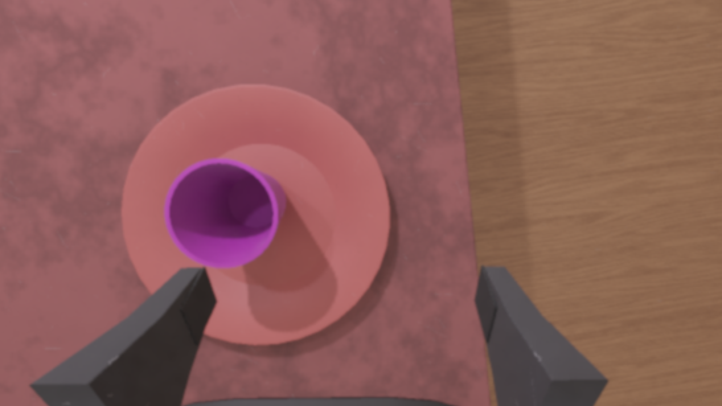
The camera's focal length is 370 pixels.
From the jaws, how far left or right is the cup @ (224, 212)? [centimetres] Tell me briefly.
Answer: Laterally, the cup @ (224, 212) lies away from the gripper tips by 12.5 cm left.
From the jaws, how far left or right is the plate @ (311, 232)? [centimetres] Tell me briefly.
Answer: Laterally, the plate @ (311, 232) lies away from the gripper tips by 5.3 cm left.
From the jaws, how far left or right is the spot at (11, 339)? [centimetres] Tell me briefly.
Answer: Laterally, the spot at (11, 339) lies away from the gripper tips by 33.0 cm left.
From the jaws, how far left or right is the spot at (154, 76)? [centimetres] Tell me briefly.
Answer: Laterally, the spot at (154, 76) lies away from the gripper tips by 18.8 cm left.
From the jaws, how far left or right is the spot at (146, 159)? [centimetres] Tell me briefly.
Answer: Laterally, the spot at (146, 159) lies away from the gripper tips by 18.8 cm left.
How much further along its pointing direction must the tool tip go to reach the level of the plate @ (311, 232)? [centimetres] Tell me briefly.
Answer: Looking down the gripper's axis, the fingertips are behind the plate @ (311, 232) by 19.3 cm.
